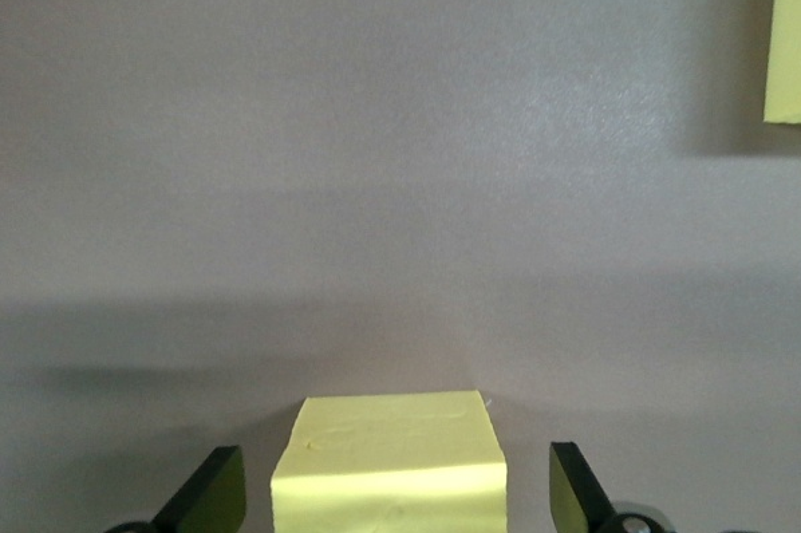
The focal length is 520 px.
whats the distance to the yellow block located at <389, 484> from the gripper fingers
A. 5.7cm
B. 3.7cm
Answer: B
